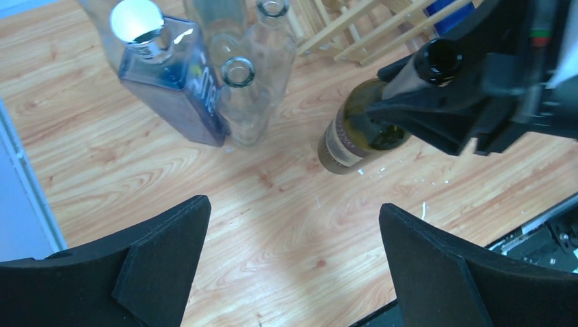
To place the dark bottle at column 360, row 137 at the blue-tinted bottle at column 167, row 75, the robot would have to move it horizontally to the left in the image.
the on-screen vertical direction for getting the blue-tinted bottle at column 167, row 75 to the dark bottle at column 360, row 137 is down
